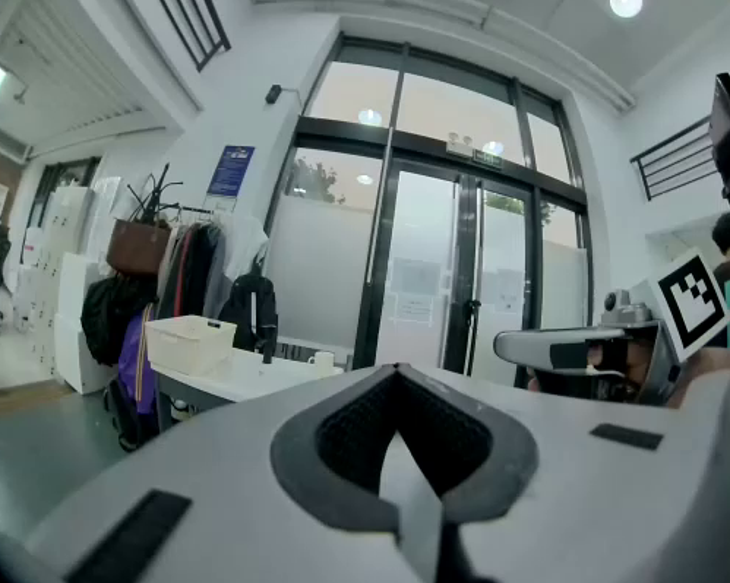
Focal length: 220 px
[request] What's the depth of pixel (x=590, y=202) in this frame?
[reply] Roughly 5.8 feet.
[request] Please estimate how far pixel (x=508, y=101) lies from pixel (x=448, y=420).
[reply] Estimated: 12.1 feet.
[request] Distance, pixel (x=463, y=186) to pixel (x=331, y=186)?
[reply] Roughly 4.1 feet in a straight line.
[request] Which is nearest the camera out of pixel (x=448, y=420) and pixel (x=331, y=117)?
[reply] Pixel (x=448, y=420) is in front.
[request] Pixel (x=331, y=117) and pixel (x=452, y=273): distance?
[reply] Estimated: 6.4 feet.
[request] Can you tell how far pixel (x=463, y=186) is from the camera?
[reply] Around 6.0 feet.
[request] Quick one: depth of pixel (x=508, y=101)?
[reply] I'd estimate 6.3 feet.
